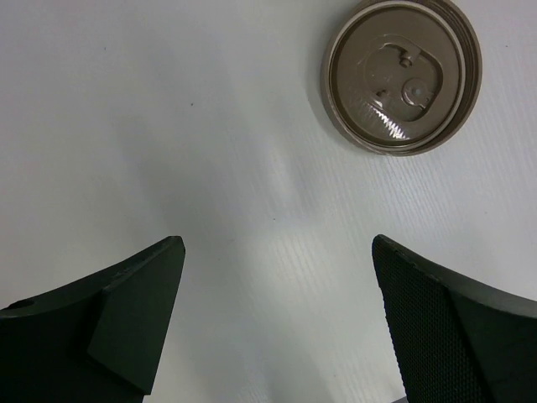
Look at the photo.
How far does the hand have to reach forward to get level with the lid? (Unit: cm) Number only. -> 15.2
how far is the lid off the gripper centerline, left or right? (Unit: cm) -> right 9.4
